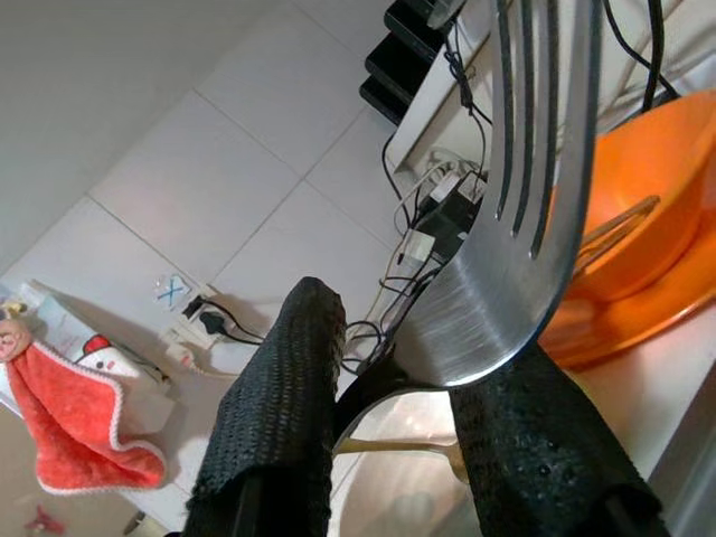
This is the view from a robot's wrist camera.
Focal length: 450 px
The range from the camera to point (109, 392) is 675 mm.
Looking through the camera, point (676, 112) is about 280 mm away.
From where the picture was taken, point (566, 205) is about 67 mm away.
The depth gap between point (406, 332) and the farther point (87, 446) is 595 mm.
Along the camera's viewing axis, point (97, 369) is 694 mm out.
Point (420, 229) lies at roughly 720 mm from the camera.
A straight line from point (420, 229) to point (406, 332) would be 645 mm long.
